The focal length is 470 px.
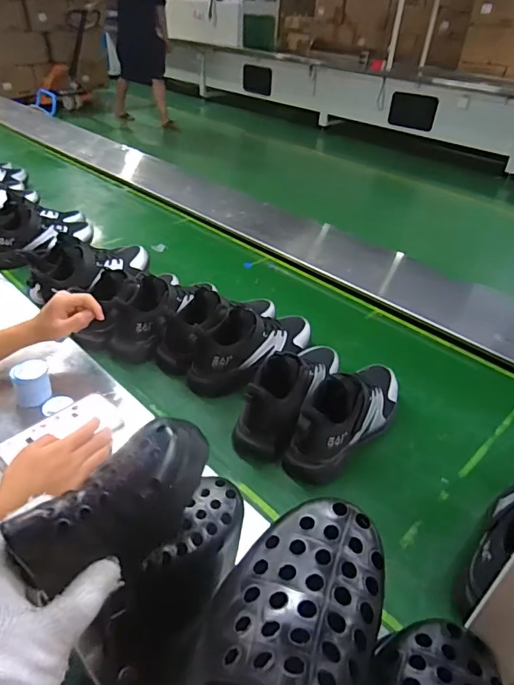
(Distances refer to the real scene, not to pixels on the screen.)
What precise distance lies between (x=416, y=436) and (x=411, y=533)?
17.8 centimetres

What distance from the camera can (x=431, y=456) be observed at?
708 mm

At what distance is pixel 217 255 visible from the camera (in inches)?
48.25

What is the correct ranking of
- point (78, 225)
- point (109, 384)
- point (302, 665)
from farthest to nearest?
1. point (78, 225)
2. point (109, 384)
3. point (302, 665)

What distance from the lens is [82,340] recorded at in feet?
2.897

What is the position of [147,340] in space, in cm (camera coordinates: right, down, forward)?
(-20.1, -0.3, 85.3)

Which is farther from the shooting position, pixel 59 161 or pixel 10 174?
pixel 59 161

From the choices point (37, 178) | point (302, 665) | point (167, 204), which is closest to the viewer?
point (302, 665)

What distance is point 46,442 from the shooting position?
0.590 metres

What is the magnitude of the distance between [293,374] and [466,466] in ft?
0.960

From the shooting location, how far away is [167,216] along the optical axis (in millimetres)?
1443

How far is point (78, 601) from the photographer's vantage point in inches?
12.31

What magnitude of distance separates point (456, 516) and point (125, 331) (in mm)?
593

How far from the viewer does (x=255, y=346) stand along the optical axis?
79.4 cm

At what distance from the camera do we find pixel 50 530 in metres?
0.317

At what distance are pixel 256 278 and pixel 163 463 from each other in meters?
0.828

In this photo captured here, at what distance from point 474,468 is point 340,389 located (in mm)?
245

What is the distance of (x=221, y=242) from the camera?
1293 mm

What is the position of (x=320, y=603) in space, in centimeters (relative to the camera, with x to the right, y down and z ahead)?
(3.5, 14.4, 25.7)

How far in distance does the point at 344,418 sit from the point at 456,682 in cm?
39.1

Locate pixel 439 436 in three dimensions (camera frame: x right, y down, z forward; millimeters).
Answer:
(288, 149, 735)

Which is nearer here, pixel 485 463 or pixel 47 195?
pixel 485 463

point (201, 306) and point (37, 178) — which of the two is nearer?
point (201, 306)
